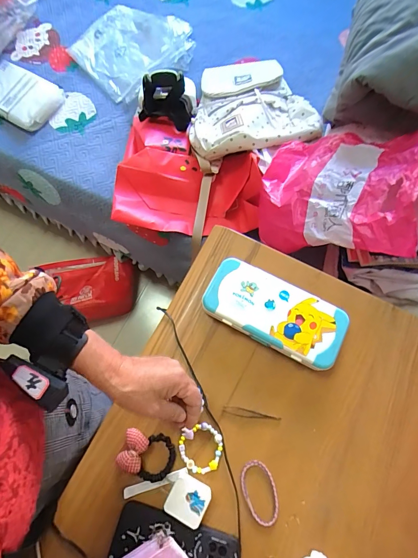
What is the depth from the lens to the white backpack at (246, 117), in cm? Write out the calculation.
Edge pixels: (190, 147), (312, 106)
Actual size parallel to the image plane ≈ 33.8 cm
Apparent size = √((312 - 190)² + (147 - 106)²) = 129 px
Focal length ≈ 320 px
Depth = focal length × actual size / apparent size = 320 × 33.8 / 129 = 83.8 cm
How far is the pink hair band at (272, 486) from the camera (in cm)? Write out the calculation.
Edge pixels: (249, 461), (271, 527)
Actual size parallel to the image plane ≈ 9.4 cm
Apparent size = √((271 - 249)² + (527 - 461)²) = 70 px
Depth = focal length × actual size / apparent size = 320 × 9.4 / 70 = 43.0 cm
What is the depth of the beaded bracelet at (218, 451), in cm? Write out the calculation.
Edge pixels: (203, 422), (203, 475)
Actual size parallel to the image plane ≈ 7.5 cm
Apparent size = 475 - 422 = 53 px
Depth = focal length × actual size / apparent size = 320 × 7.5 / 53 = 45.3 cm
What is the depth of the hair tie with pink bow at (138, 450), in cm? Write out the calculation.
Edge pixels: (120, 451), (171, 471)
Actual size parallel to the image plane ≈ 7.6 cm
Apparent size = √((171 - 120)² + (471 - 451)²) = 55 px
Depth = focal length × actual size / apparent size = 320 × 7.6 / 55 = 44.2 cm
